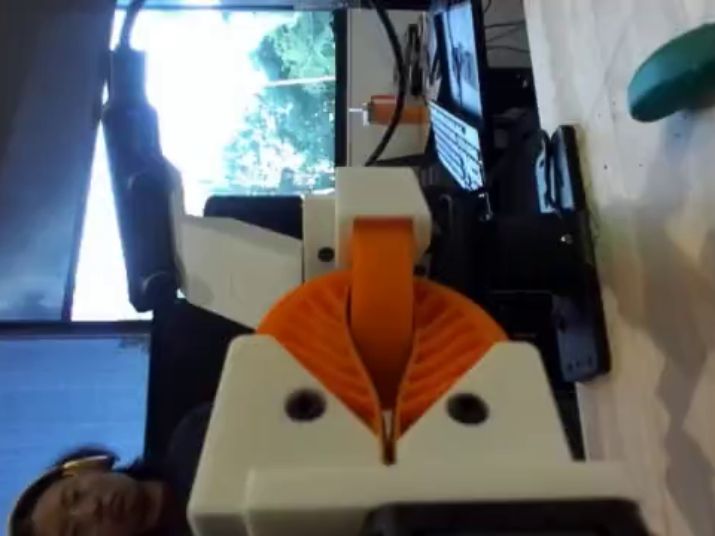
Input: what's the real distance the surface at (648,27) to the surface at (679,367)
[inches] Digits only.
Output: 7.9
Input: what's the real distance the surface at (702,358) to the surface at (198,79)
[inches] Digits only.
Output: 118.4
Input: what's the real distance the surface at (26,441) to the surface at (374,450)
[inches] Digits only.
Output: 92.9
